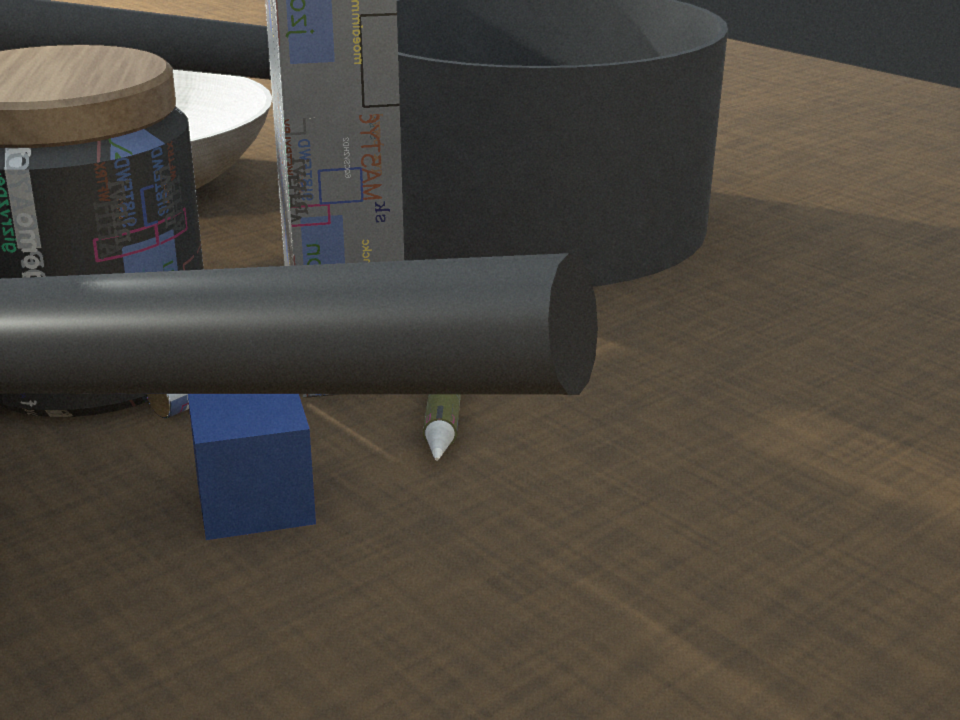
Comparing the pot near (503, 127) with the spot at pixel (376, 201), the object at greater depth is the pot near (503, 127).
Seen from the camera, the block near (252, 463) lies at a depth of 385 mm.
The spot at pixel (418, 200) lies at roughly 561 mm from the camera.
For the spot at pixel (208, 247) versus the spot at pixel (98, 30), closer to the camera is the spot at pixel (98, 30).
